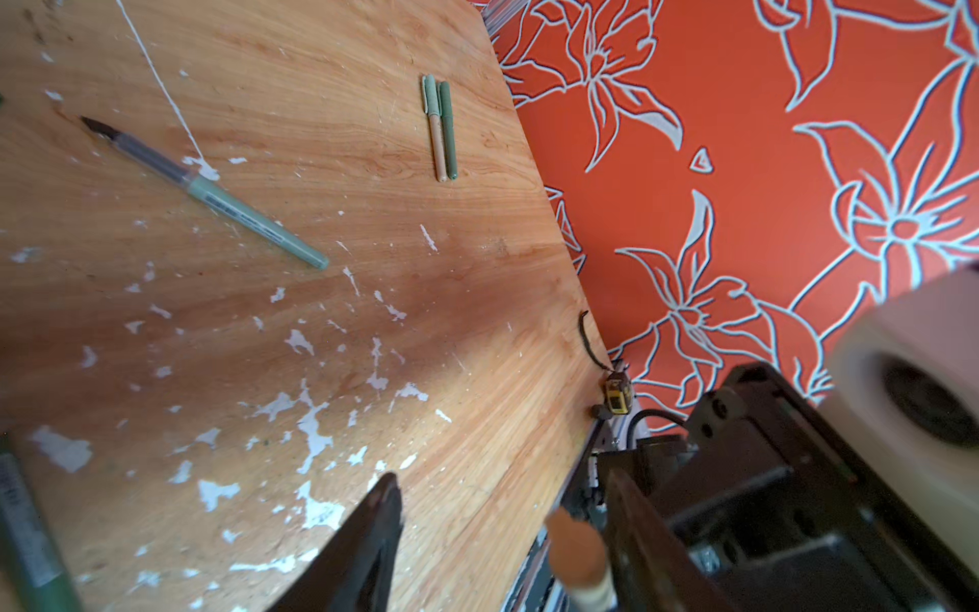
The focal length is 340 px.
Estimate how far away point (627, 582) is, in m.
0.06
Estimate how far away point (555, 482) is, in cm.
38.7
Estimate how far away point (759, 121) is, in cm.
54.9
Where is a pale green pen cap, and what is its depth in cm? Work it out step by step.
Location: (433, 109)
Endpoints: (429, 74), (433, 115)
Span in the image = √((433 - 429)² + (115 - 74)²) = 41 px
Real span ≈ 5.2 cm
Distance from the camera = focal length · real span / span in the image = 340 · 5.2 / 41 = 43.1 cm
